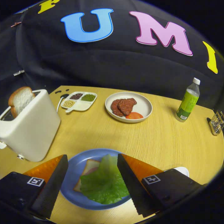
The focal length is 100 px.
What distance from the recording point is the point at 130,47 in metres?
0.440

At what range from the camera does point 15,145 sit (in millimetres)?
140

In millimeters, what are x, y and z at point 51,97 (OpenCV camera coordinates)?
(-383, -112, 563)

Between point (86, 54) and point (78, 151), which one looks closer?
point (78, 151)

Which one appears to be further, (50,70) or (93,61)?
(50,70)

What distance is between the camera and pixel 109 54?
489 millimetres

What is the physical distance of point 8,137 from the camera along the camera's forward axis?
0.122 metres

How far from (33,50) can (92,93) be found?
26.04 inches

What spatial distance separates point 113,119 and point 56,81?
0.593 metres

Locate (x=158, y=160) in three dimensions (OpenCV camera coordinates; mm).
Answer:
(147, 160, 248)

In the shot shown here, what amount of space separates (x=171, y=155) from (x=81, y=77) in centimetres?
68.6

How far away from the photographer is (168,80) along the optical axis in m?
0.522

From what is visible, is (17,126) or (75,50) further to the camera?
(75,50)

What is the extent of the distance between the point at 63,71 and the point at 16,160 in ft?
2.237

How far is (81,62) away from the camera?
1.806 feet

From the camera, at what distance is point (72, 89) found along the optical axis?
630mm

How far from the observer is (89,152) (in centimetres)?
24.7
